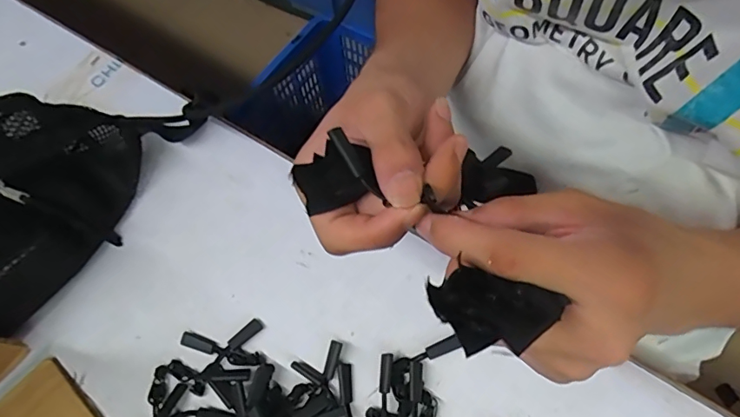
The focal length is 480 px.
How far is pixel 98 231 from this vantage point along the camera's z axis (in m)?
0.350

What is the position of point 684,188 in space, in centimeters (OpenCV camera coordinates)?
(20.3, -1.3, 31.1)

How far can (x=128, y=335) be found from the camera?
13.19 inches

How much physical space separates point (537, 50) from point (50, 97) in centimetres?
40.8

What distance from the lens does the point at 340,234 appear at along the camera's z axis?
8.28 inches

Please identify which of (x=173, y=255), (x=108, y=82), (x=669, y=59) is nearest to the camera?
(x=669, y=59)

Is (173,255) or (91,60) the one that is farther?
(91,60)

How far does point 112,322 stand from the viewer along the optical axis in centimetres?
33.8

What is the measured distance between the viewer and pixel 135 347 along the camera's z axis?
332 mm

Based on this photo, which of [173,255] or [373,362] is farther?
[173,255]

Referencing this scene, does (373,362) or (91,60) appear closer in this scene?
(373,362)

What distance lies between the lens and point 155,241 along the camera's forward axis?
0.365 m

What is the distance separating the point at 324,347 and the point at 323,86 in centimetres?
100.6

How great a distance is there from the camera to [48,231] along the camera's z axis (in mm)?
319

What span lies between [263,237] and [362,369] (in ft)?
0.396

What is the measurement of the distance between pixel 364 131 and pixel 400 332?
0.156m

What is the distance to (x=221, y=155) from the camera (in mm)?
388

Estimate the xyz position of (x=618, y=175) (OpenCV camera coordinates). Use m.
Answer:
(0.163, -0.022, 0.317)

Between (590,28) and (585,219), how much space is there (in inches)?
6.16

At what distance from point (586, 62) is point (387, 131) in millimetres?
178

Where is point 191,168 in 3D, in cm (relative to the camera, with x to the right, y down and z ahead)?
(-14.3, -3.2, 38.6)

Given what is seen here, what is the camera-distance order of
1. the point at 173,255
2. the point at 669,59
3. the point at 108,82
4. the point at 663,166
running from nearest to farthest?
the point at 669,59
the point at 663,166
the point at 173,255
the point at 108,82

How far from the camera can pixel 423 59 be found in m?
0.305
